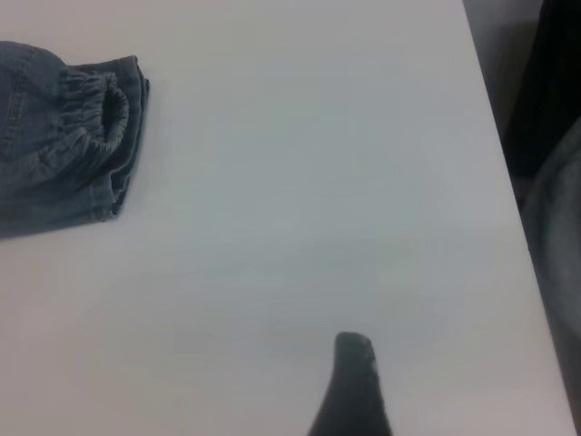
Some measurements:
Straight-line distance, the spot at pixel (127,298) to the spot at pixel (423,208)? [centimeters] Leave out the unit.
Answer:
25.7
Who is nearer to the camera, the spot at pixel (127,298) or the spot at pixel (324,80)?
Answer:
spot at pixel (127,298)
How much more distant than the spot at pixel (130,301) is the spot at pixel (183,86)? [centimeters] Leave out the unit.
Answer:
10.6
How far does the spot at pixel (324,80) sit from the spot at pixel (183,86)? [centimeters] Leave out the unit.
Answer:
14.2
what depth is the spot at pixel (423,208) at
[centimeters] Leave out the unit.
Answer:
46.6
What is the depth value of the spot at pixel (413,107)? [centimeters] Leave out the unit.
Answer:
52.3
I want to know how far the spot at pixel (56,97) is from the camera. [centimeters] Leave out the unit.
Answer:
51.1
